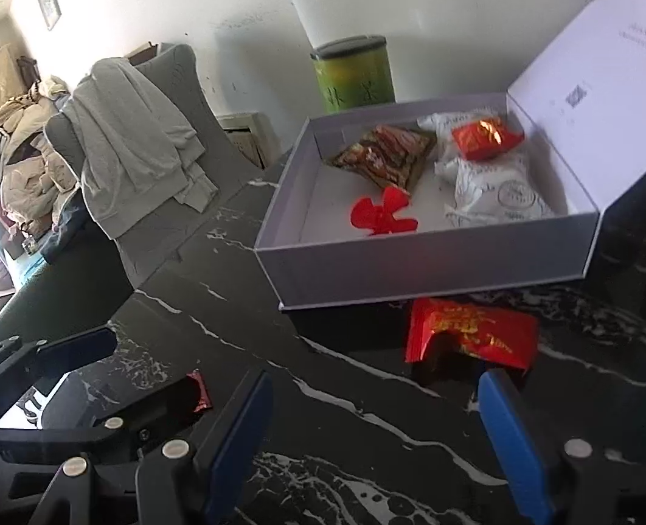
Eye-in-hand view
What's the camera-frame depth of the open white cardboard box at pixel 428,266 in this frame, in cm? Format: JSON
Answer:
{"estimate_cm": 22.8}
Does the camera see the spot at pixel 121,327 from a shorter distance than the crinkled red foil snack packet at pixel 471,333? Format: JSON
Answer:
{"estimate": false}
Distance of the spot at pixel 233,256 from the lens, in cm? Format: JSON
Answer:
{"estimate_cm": 34.7}
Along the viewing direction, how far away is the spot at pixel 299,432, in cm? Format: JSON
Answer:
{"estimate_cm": 20.3}
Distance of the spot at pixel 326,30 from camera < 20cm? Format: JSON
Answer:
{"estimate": false}
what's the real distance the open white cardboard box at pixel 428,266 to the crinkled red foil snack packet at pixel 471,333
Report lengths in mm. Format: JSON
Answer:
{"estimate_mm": 56}
